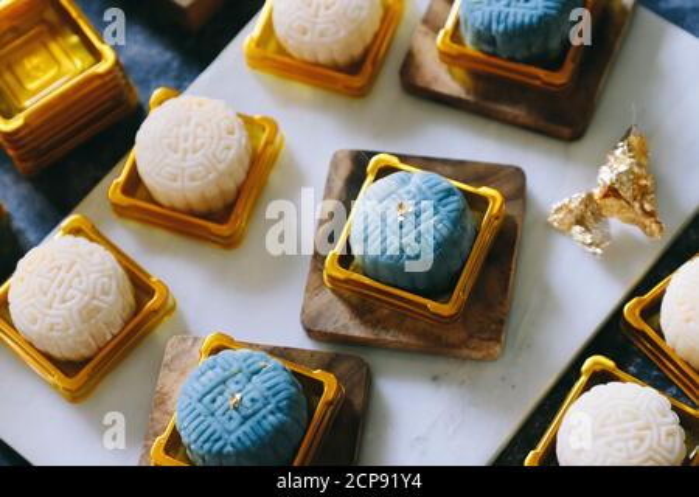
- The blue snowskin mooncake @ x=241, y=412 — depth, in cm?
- Close to 64.3cm.
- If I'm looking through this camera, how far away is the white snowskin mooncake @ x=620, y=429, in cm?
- Somewhere near 63.7cm.
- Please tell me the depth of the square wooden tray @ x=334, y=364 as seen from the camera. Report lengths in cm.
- I'd say 68.1cm.
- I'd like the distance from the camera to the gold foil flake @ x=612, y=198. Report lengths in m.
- Roughly 0.685m.
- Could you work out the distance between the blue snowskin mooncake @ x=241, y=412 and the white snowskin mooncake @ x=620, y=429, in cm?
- About 14.3cm, straight-line.
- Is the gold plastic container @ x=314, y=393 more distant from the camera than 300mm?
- Yes.
